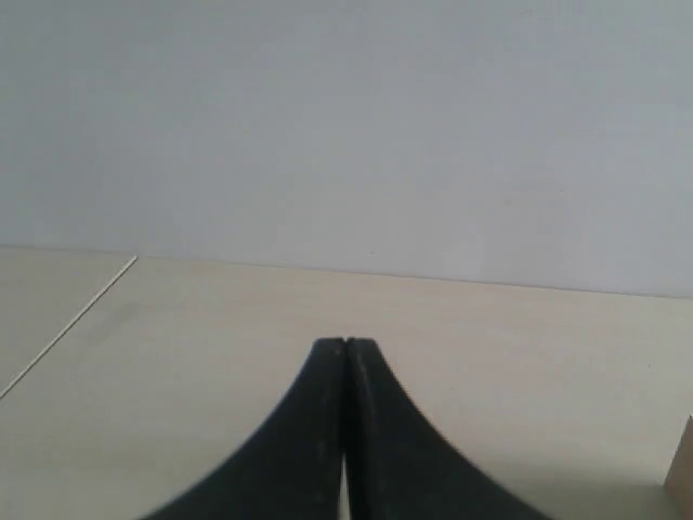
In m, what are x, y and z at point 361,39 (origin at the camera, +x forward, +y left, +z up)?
(0.619, -0.019, 0.227)

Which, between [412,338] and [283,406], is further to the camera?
[412,338]

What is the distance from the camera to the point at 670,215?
67.7 cm

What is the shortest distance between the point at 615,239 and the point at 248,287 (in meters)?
0.486

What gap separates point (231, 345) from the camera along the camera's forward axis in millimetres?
604

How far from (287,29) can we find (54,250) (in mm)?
481

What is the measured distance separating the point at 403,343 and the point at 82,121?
0.500m

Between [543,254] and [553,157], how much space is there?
0.136m

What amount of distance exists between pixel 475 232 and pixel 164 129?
17.01 inches

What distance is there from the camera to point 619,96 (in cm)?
61.9

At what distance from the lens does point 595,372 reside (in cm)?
58.1

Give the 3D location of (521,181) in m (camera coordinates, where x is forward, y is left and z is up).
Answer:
(0.677, -0.224, 0.069)

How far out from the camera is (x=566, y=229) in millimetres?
701

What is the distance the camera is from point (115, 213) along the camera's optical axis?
76.1cm

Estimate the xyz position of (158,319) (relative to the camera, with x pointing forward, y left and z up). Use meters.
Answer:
(0.646, 0.224, -0.100)

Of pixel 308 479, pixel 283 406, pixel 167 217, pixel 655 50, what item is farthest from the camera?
pixel 167 217

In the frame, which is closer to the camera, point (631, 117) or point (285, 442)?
point (285, 442)

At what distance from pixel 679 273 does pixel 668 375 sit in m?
0.193

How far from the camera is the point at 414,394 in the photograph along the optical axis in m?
0.540

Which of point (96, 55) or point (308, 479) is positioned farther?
point (96, 55)

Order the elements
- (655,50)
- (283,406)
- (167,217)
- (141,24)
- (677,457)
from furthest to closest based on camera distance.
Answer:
(167,217) > (141,24) > (655,50) > (677,457) > (283,406)

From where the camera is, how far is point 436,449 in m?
0.075

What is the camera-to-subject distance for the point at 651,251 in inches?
27.66
